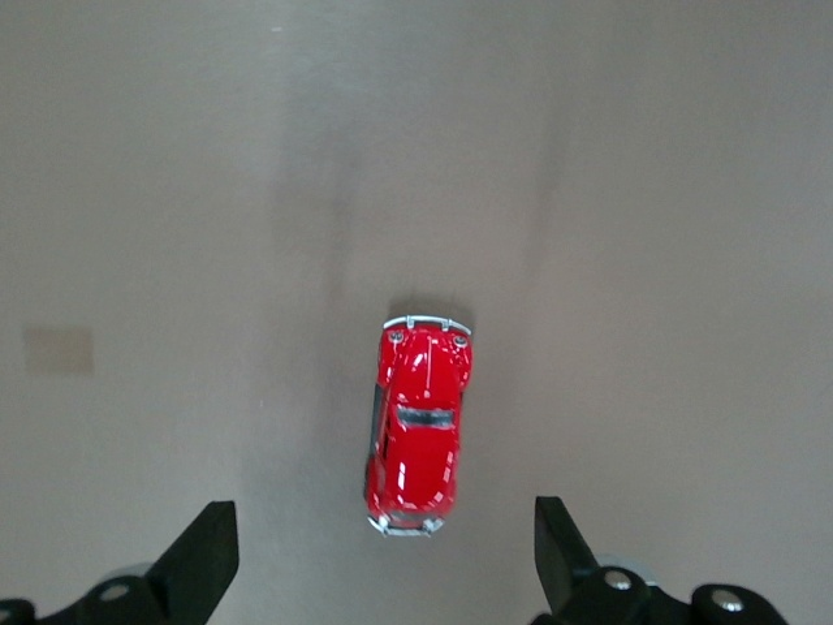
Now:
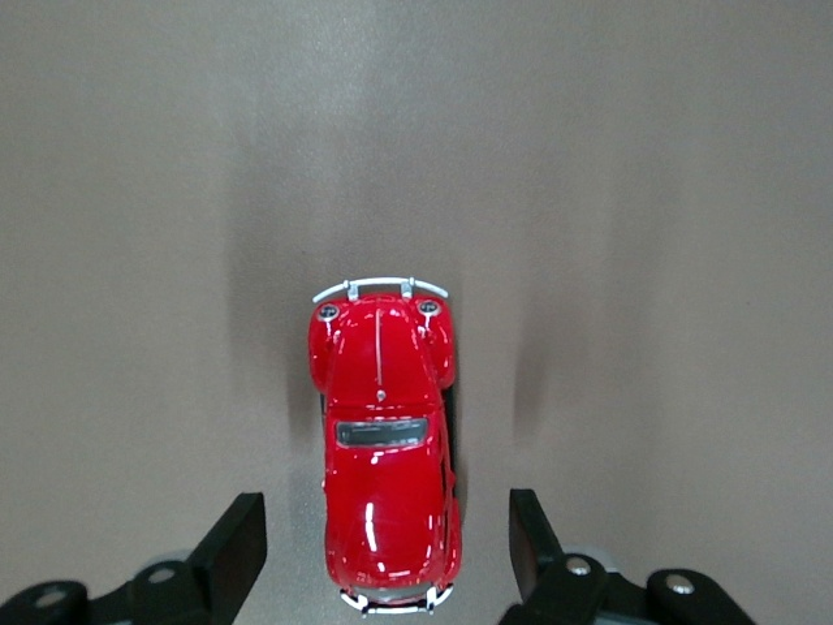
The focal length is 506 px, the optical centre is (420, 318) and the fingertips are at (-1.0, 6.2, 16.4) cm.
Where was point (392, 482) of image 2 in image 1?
[426, 449]
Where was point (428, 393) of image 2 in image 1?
[454, 396]
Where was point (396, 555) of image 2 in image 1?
[419, 495]
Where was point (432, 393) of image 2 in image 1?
[456, 396]
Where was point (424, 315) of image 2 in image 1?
[457, 345]
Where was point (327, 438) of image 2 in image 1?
[388, 416]
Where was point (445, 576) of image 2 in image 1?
[445, 512]
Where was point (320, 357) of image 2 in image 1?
[387, 363]
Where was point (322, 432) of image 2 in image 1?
[370, 407]
